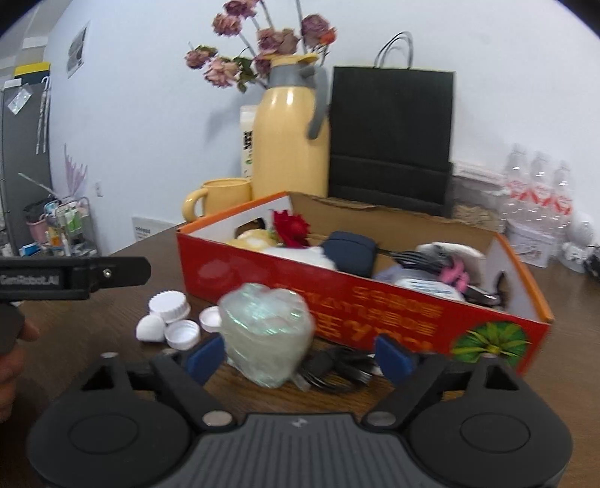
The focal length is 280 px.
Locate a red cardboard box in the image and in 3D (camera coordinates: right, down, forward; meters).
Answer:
[375, 300], at (0.050, 0.020, 0.181)

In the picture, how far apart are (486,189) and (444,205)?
0.300 ft

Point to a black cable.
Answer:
(338,369)

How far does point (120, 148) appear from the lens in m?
1.004

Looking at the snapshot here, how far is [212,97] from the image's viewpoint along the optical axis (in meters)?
0.718

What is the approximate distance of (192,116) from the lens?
2.553 ft

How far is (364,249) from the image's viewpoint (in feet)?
1.033

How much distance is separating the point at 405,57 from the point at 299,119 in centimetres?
34.5

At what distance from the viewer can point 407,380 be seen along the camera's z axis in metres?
0.073

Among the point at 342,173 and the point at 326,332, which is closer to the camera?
the point at 326,332

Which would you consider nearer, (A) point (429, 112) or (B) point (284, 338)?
(B) point (284, 338)

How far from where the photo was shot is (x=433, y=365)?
0.260 ft

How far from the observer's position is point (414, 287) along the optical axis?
218mm

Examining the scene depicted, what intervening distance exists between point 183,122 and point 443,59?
81.5cm

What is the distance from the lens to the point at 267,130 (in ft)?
1.371

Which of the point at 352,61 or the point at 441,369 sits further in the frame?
the point at 352,61

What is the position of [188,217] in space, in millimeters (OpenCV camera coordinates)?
(-193, -91, 446)

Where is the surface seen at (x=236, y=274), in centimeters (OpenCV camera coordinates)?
(-5.4, 0.3, 23.1)

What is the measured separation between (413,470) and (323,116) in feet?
1.438
